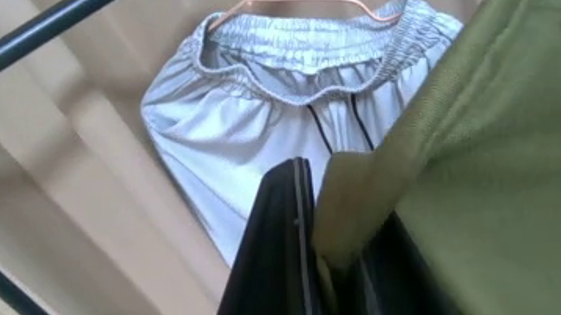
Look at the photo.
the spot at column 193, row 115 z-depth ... 634 mm
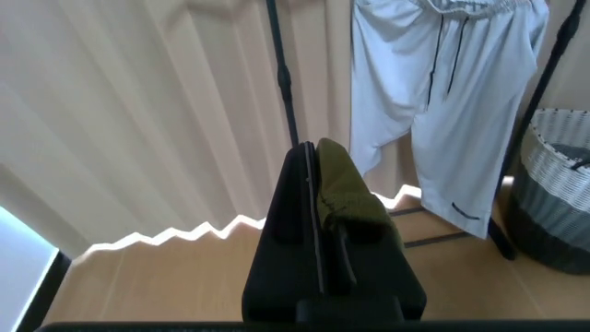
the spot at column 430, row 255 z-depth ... 1220 mm
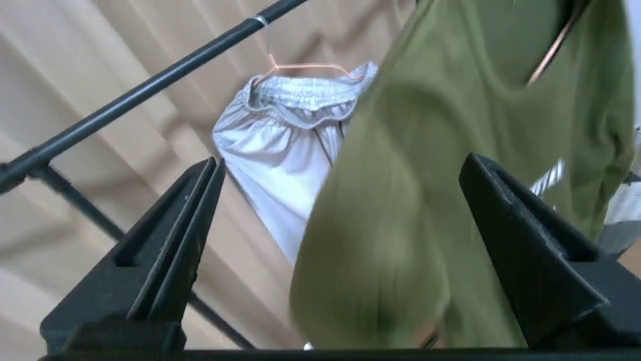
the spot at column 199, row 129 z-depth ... 677 mm
